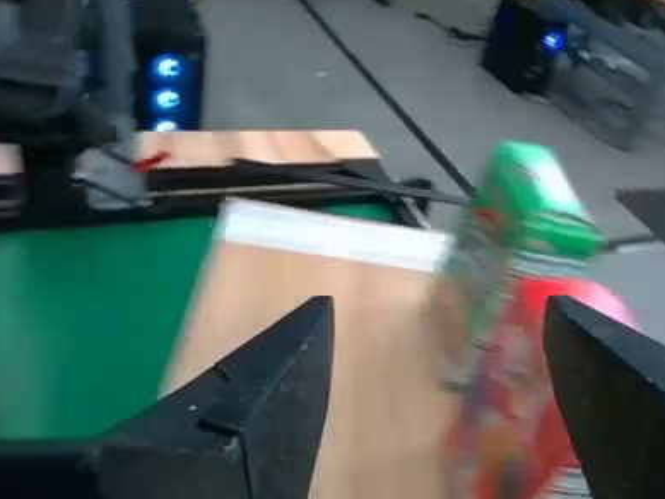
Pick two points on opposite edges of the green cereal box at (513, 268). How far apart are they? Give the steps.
True size ≈ 12.8 cm
Edges: (457, 385), (562, 170)
Size in the image = √((562 − 457)² + (385 − 170)²) = 239 px
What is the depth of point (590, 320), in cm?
9.2
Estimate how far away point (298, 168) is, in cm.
70.2
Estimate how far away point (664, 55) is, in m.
2.99
